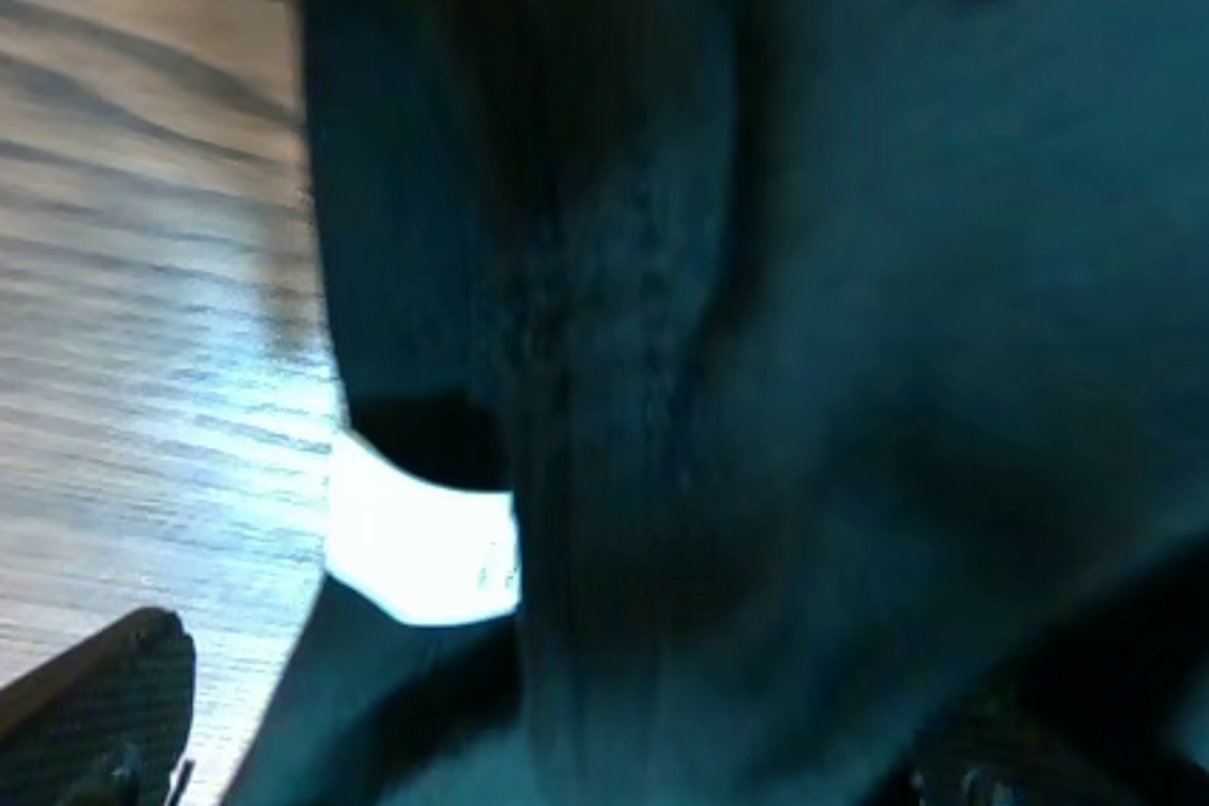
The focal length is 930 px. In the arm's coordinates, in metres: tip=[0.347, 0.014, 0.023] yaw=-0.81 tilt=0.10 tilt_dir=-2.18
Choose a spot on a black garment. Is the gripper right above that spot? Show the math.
Black garment: at (926, 285)
Where the gripper would land: (548, 476)
Offset right in the image ≈ 0.040 m
Offset up in the image ≈ 0.031 m
Image right, in the arm's axes = (cos(yaw), sin(yaw)) = (cos(-0.81), sin(-0.81)) = (0.689, -0.724)
Image up, in the arm's axes = (-sin(yaw), cos(yaw)) = (0.724, 0.689)
Move = offset right × image right + offset up × image up = 0.040 × (0.689, -0.724) + 0.031 × (0.724, 0.689) = (0.050, -0.008) m
Target = tip + move = (0.347, 0.014) + (0.050, -0.008) = (0.397, 0.006) m
Length of the move = √(0.050² + (-0.008)²) = 0.051 m
Lined up (within 0.02 m)? 0.051 ≥ 0.02, so no
